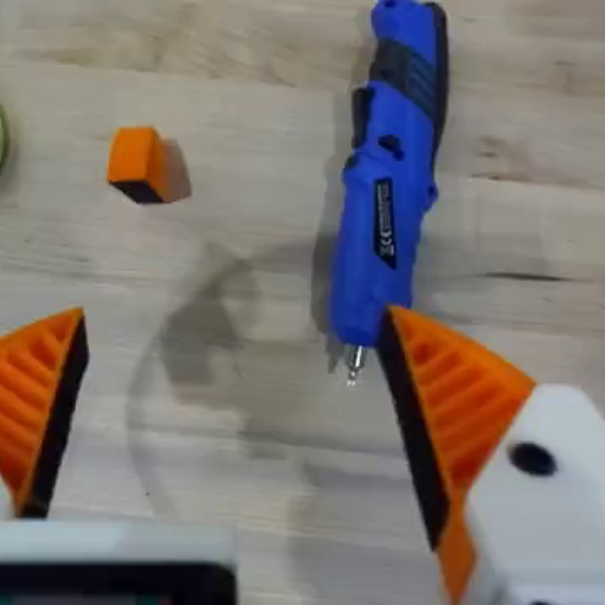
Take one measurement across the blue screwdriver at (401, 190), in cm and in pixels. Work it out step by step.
Real size ≈ 5.5 cm
Opposite edges: (342, 183), (436, 195)
Size in pixels = √((436 - 342)² + (195 - 183)²) = 95 px
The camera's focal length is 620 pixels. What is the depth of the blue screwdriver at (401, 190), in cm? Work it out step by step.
Distance = focal length · real size / size in pixels = 620 · 5.5 / 95 = 35.9 cm
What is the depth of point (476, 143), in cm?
38.7
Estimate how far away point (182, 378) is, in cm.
39.4
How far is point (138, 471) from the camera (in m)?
0.40
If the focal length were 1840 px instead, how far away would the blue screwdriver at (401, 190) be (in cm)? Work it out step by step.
Distance = focal length · real size / size in pixels = 1840 · 5.5 / 95 = 106.5 cm
